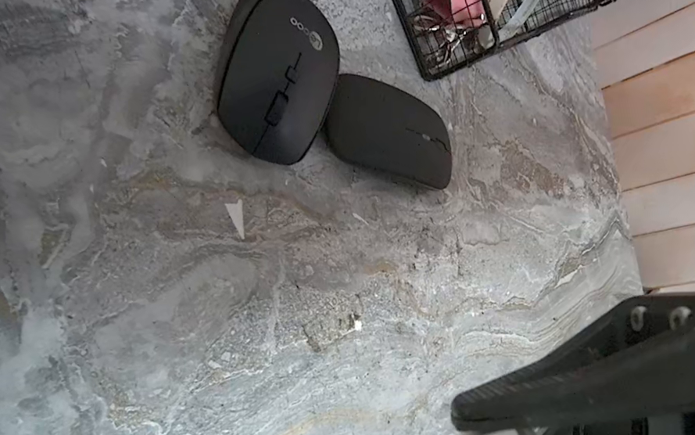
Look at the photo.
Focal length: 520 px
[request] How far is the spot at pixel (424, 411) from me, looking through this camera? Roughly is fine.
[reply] about 14 inches
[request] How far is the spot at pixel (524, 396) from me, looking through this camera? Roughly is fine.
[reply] about 4 inches
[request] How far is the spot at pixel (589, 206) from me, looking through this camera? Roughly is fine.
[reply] about 23 inches
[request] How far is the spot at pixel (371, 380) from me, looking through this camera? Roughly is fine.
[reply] about 13 inches
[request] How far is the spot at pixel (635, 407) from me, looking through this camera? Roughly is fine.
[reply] about 4 inches
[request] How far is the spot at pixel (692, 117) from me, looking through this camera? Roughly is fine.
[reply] about 24 inches
